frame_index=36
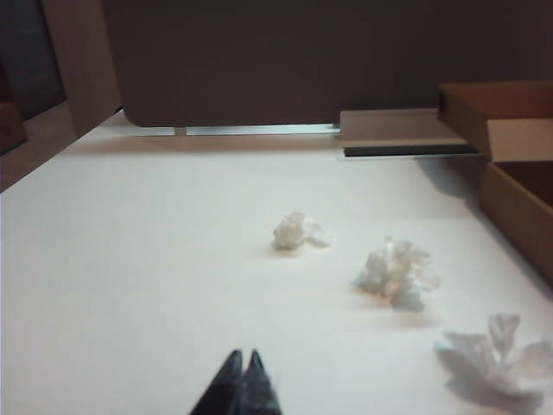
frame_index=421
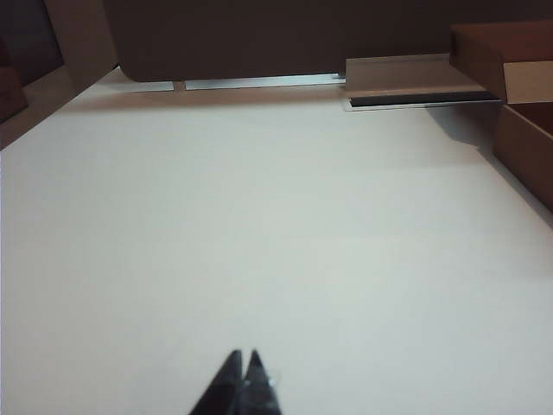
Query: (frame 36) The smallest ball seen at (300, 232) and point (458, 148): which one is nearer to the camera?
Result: The smallest ball seen at (300, 232)
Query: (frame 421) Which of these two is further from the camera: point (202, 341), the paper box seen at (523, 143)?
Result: The paper box seen at (523, 143)
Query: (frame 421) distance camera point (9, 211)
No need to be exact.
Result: 43 centimeters
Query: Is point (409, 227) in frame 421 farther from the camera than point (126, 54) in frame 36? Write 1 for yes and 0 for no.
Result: 0
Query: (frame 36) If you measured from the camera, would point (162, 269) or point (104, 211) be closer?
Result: Point (162, 269)
